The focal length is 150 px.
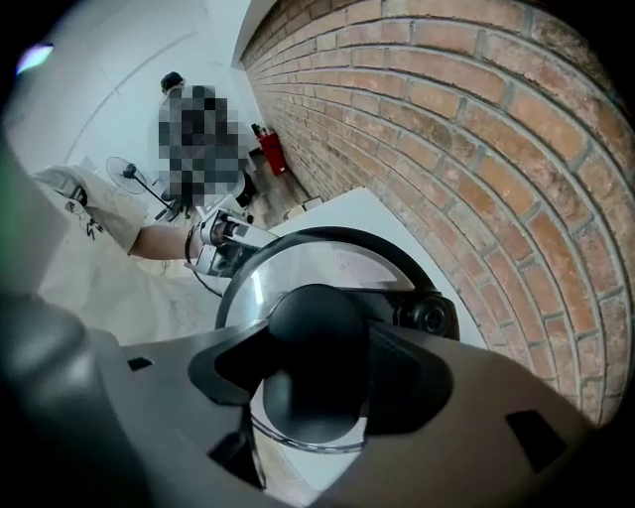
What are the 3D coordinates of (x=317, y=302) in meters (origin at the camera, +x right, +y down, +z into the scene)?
(-0.001, 0.035, 0.097)

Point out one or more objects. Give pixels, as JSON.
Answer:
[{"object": "black valve", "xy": [429, 315]}]

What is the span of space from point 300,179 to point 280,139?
1.615ft

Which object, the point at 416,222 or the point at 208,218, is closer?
the point at 208,218

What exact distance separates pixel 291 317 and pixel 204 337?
53 mm

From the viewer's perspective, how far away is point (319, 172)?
863 mm

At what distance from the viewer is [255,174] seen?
196.6cm

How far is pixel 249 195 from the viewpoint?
1.771 metres

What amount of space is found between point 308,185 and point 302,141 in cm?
47.5

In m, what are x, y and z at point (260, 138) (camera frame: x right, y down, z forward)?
(-0.628, -1.199, 1.337)

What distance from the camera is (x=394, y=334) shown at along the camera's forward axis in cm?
7.4

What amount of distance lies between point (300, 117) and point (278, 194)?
1080 mm

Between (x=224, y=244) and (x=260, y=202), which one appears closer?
(x=224, y=244)

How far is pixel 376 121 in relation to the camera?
0.299m

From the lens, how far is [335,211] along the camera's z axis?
478mm

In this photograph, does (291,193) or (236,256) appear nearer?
(236,256)

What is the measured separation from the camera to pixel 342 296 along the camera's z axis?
98mm

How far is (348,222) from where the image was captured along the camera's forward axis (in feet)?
1.484
